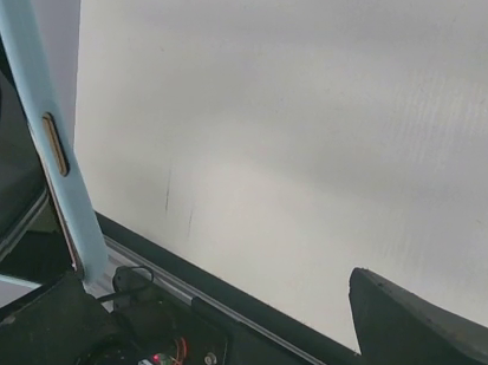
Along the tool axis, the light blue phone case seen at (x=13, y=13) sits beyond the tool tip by 1.4 inches.
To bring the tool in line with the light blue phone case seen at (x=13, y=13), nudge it left.
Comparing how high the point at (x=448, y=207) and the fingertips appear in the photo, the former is higher.
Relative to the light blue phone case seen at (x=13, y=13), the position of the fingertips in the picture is lower.
